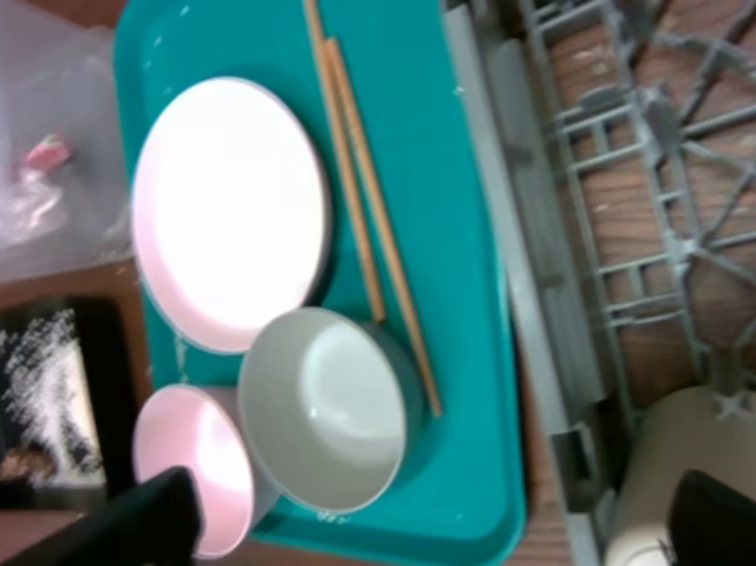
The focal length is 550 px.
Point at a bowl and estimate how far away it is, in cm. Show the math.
Position in the image: (331, 392)
Edge pixels: (296, 501), (354, 322)
Span in pixels = sqrt((354 - 296)**2 + (501 - 322)**2) = 188 px
Physical span ~ 11.3 cm
Depth = focal length * physical span / span in pixels = 550 * 11.3 / 188 = 33.1 cm
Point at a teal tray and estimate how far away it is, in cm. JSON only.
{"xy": [443, 526], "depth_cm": 33.6}
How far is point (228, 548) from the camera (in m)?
0.358
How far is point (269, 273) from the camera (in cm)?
37.8
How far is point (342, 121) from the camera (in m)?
0.337
